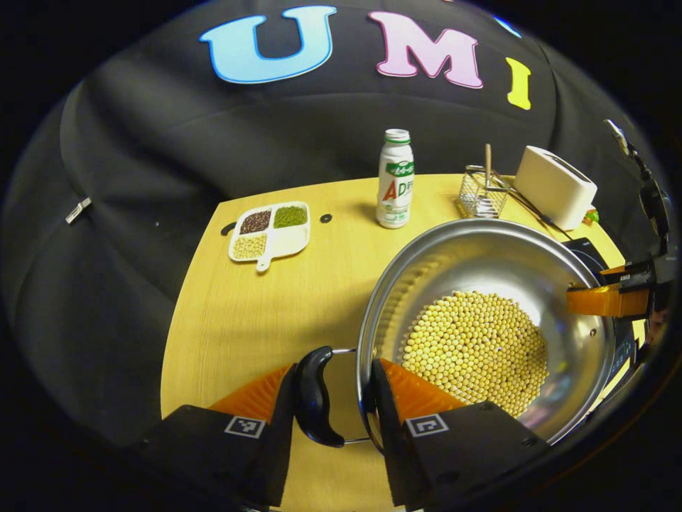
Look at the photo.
Which is nearer in depth, point <420, 409> or the pot located at <489, 284>? point <420, 409>
So how much further back is point <446, 121> than point <155, 353>, then (centimeters)? Leave out the unit. 12.3
From this vantage point, how far off is point <363, 236> (centimeters)? Leave out the unit. 41.5
What is the depth value of point <192, 203> (centimeters)? Leave out the unit. 52.7
